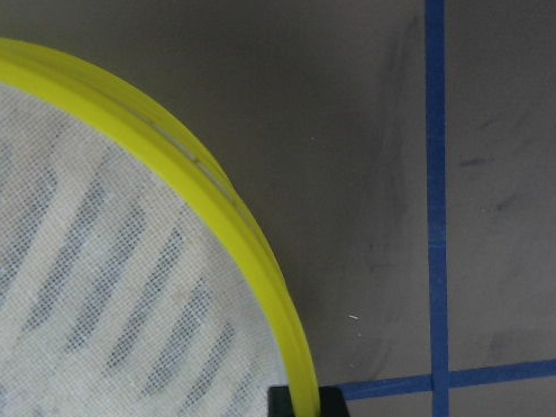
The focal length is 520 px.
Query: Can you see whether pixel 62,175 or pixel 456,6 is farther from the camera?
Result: I'd go with pixel 456,6.
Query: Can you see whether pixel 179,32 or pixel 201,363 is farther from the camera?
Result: I'd go with pixel 179,32.
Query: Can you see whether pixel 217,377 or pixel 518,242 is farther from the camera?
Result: I'd go with pixel 518,242.
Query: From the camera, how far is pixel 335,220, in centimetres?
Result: Roughly 26.7 cm.
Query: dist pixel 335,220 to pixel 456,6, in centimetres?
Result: They're about 12.2 cm apart.
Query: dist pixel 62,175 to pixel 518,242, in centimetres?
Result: Around 23.5 cm, point to point.
